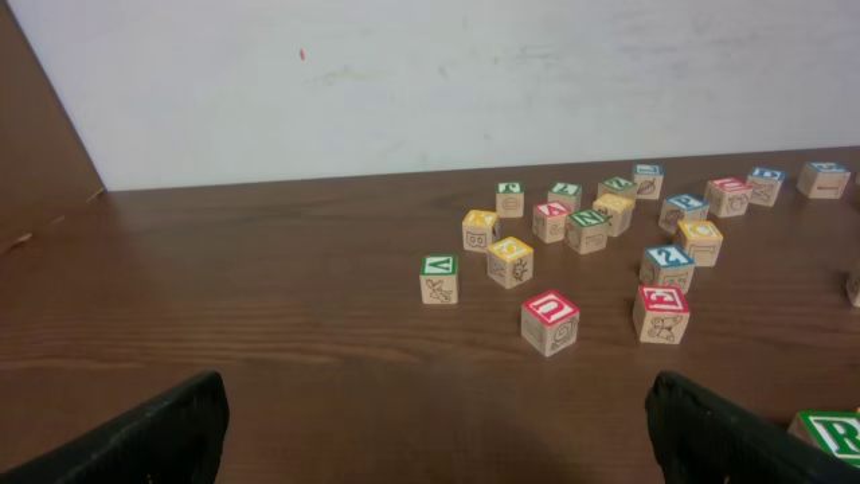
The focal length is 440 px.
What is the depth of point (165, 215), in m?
0.572
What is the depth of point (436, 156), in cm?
61.2
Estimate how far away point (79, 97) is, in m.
0.590
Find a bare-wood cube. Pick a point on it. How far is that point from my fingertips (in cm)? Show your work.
Where the fingertips would meet: pixel (429, 397), depth ≈ 9.5 cm
Bare-wood cube: pixel (551, 313), depth ≈ 30.8 cm
Ahead = object depth - fingertip depth = 30.8 - 9.5 = 21.3 cm
Right of the fingertips ≈ 8.4 cm
Down from the fingertips ≈ 1.7 cm
Total distance = sqrt(ahead^2 + right^2 + down^2) = sqrt(21.3^2 + 8.4^2 + 1.7^2) = 23.0 cm
